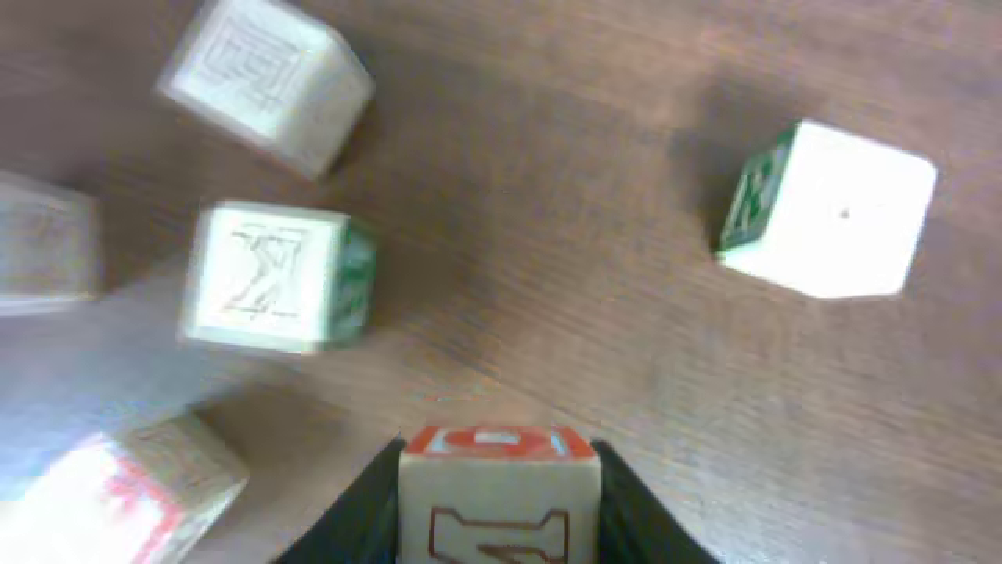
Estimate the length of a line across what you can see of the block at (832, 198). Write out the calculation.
True size ≈ 4.2 cm
Opposite edges: (802, 291), (853, 135)
Apparent size = √((853 - 802)² + (291 - 135)²) = 164 px
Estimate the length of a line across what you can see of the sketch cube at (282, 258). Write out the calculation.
True size ≈ 3.3 cm
Opposite edges: (271, 348), (289, 207)
Apparent size = √((289 - 271)² + (348 - 207)²) = 142 px
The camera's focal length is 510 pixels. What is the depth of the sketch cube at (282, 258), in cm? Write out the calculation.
Distance from the camera = focal length · true size / apparent size = 510 · 3.3 / 142 = 11.9 cm
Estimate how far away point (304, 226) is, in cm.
11.5
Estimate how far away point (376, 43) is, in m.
0.151
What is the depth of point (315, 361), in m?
0.145
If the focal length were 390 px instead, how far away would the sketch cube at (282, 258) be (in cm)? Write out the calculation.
Distance from the camera = focal length · true size / apparent size = 390 · 3.3 / 142 = 9.1 cm
